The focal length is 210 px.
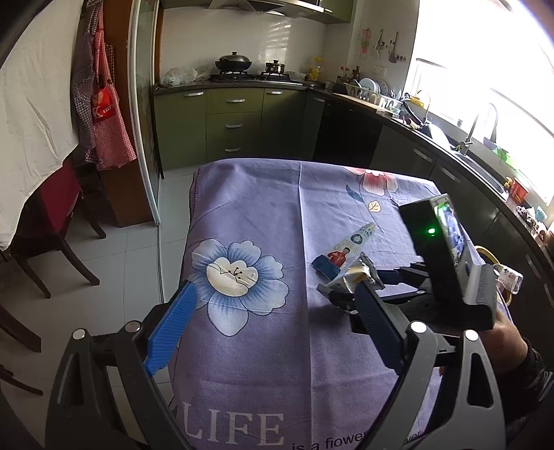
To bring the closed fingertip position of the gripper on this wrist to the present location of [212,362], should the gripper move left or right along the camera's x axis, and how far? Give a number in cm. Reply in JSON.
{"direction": "left", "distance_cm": 6.5}

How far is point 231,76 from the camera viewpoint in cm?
148.0

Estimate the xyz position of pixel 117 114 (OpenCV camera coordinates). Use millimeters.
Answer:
(-737, -526, 684)

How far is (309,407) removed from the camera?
155 mm

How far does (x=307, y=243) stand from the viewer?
0.321 m

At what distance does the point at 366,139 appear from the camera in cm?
118.3

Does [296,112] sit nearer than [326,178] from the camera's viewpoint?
No

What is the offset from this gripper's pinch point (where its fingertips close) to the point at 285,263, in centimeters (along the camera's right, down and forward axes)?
(1.4, 1.6, 16.0)

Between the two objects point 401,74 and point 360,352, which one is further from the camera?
point 401,74

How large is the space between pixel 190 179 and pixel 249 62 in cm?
115.6

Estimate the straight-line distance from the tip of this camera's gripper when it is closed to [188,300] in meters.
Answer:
0.054

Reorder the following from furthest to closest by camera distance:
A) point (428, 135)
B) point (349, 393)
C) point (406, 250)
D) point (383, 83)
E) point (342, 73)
point (342, 73) → point (383, 83) → point (428, 135) → point (406, 250) → point (349, 393)

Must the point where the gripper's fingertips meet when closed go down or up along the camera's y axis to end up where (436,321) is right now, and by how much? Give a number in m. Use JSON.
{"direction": "down", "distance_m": 0.034}

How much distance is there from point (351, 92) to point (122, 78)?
161.3 centimetres

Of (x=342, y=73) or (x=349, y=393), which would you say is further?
(x=342, y=73)

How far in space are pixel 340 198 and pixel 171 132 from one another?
5.042 ft

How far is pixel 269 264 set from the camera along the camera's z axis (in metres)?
0.286

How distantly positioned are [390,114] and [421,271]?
129.8cm

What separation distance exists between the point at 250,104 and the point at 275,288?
5.450 feet

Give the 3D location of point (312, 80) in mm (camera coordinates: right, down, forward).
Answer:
(391, -1546, 1845)

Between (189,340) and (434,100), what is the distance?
1.937 meters

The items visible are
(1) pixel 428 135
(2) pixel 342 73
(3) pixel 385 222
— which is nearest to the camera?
(3) pixel 385 222

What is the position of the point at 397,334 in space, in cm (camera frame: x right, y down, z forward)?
(4.8, 4.2, 6.6)

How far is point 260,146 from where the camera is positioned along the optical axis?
182.2 cm

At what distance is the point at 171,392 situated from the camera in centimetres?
57.6

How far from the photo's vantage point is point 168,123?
135.7cm

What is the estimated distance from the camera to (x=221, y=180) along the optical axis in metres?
0.392
